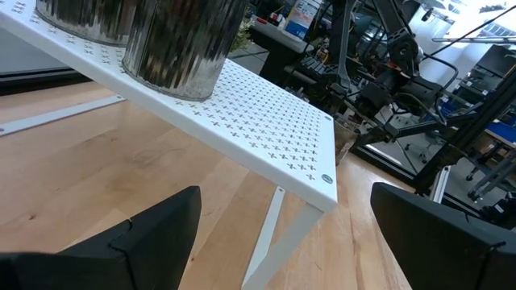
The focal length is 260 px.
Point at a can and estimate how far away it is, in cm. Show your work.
Location: (185, 29)
Edges: (133, 24), (227, 54)
Apparent size = √((227 − 133)² + (54 − 24)²) = 99 px
True size ≈ 7.0 cm
Depth = focal length × true size / apparent size = 260 × 7.0 / 99 = 18.4 cm
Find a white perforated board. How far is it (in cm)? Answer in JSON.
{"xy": [271, 132], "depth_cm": 23.1}
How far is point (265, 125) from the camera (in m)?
0.237
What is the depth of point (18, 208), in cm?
22.3
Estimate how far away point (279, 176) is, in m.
0.186
